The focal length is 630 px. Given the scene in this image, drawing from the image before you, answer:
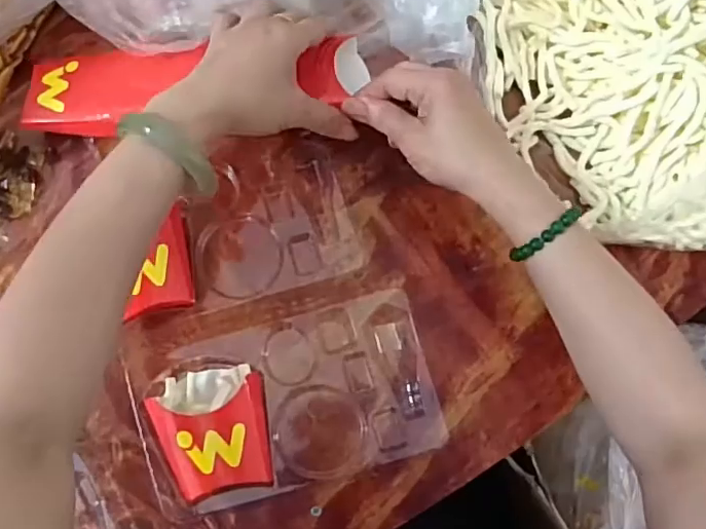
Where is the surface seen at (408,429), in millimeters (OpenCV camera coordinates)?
(37, 112, 418)

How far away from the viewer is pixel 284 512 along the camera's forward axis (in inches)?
15.92

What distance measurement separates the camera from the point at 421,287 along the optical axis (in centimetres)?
44.7

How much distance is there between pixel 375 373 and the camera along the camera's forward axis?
16.50 inches

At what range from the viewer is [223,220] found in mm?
443

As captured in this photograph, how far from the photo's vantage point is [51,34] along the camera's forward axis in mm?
495

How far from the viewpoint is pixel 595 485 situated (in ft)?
2.288

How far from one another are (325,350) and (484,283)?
12.6cm

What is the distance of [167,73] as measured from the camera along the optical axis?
1.610ft

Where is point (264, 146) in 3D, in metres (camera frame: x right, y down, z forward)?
(-0.065, -0.087, 0.456)

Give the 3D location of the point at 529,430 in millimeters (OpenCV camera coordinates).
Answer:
(127, 119, 428)

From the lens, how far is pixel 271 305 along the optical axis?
1.420 feet

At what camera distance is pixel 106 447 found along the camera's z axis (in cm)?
41.1

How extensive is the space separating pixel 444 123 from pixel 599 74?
0.174 metres
